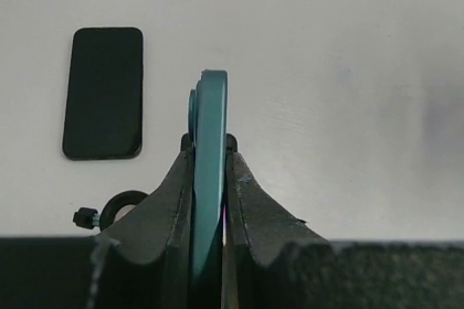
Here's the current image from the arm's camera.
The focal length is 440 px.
As far as I can tell, the phone at (105, 88) is 418 millimetres from the camera.
Width-wise, the phone at (105, 88) comes in at 70 millimetres.
